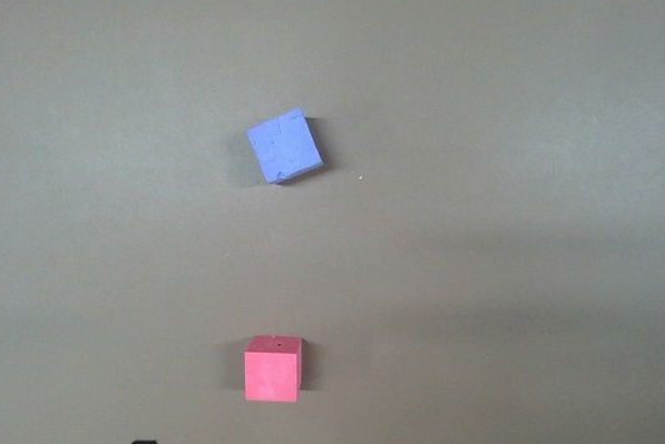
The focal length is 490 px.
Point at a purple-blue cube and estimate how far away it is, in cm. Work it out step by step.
Position in the image: (283, 143)
Edge pixels: (273, 119), (297, 176)
Apparent size = √((297 - 273)² + (176 - 119)²) = 62 px
Physical size ≈ 6.2 cm
Distance = focal length · physical size / apparent size = 490 · 6.2 / 62 = 49.0 cm
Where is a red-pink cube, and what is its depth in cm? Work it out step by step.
Position in the image: (271, 355)
Edge pixels: (271, 400), (274, 336)
Apparent size = √((274 - 271)² + (400 - 336)²) = 64 px
Physical size ≈ 7.7 cm
Distance = focal length · physical size / apparent size = 490 · 7.7 / 64 = 59.0 cm
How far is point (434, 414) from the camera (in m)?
0.620
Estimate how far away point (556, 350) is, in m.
0.600
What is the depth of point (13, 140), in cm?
56.1
